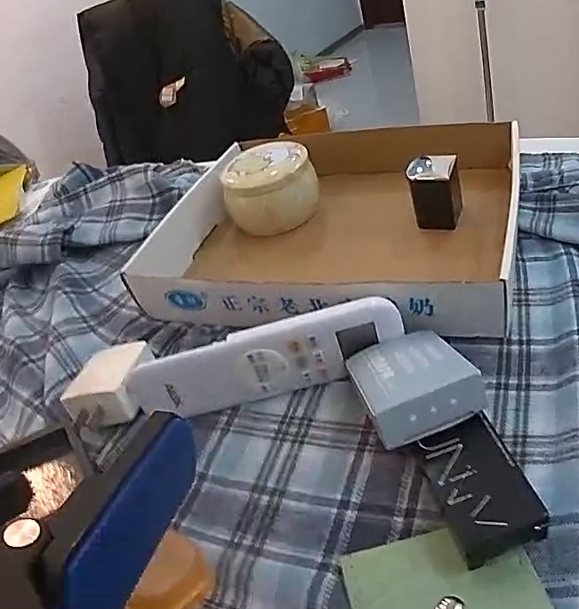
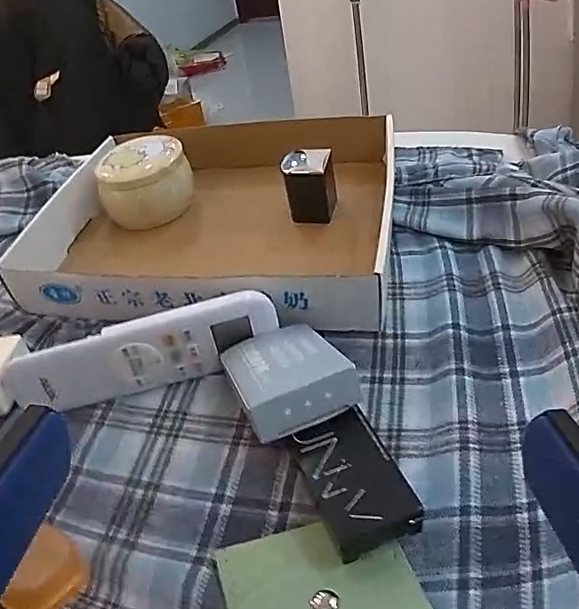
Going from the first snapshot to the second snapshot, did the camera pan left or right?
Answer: right
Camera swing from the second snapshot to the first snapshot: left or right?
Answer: left
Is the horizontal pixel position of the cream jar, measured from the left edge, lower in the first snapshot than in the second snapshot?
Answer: no
